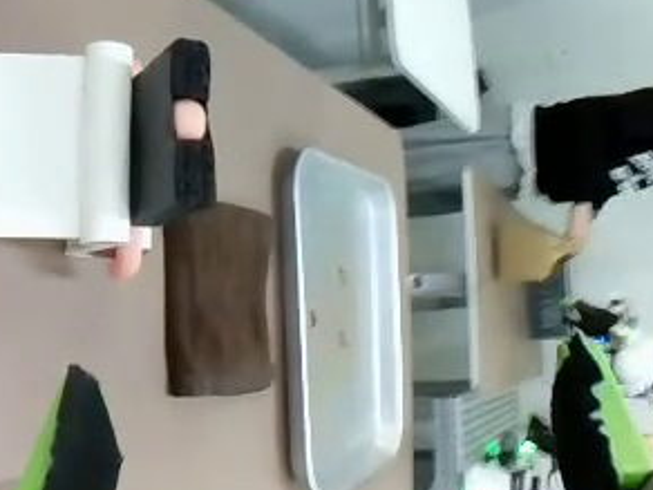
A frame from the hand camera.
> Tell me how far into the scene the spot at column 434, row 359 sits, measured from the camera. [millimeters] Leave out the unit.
2639
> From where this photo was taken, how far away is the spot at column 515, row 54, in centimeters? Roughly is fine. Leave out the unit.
417
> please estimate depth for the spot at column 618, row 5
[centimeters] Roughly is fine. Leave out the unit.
342
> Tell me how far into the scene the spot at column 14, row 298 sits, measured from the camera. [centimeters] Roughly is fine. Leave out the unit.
46
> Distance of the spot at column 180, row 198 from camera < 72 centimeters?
Yep.
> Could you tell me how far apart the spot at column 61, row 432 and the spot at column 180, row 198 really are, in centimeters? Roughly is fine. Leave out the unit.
25
